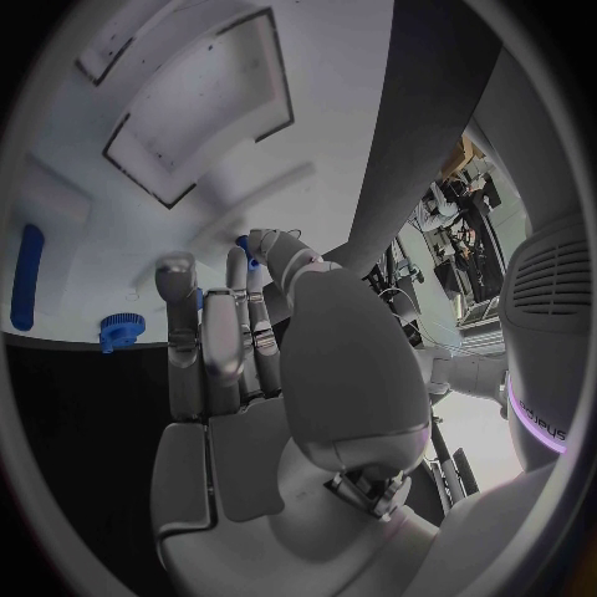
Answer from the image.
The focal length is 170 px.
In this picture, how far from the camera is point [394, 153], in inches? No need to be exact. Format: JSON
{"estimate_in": 5}

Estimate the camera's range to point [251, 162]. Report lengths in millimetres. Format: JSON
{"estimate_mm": 84}

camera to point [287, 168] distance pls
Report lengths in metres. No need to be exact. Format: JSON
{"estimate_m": 0.10}

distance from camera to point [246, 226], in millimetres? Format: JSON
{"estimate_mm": 123}

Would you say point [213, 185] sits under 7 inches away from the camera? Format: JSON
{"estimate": true}

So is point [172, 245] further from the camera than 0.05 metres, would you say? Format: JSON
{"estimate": true}

